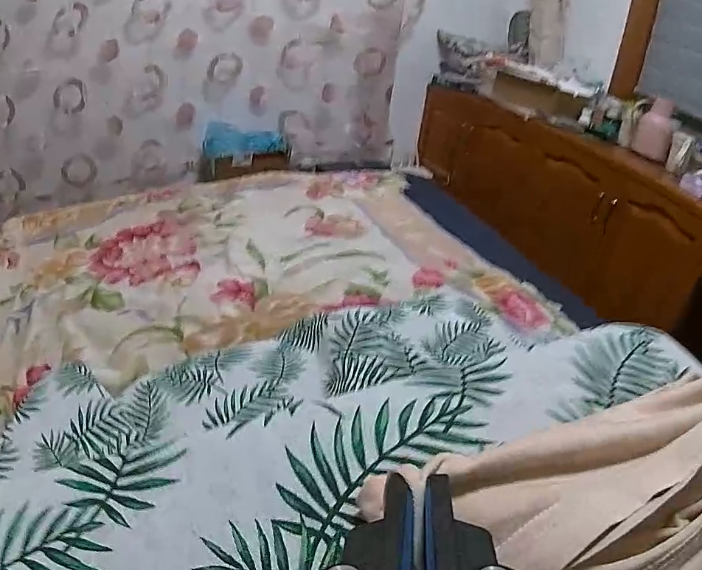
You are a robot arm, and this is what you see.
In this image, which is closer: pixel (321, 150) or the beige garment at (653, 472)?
beige garment at (653, 472)
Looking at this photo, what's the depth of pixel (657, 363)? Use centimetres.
29.4
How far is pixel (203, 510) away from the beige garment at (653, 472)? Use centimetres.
17.7
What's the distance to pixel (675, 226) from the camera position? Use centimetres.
106.9
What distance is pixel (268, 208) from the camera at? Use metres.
1.125
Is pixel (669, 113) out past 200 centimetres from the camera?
no
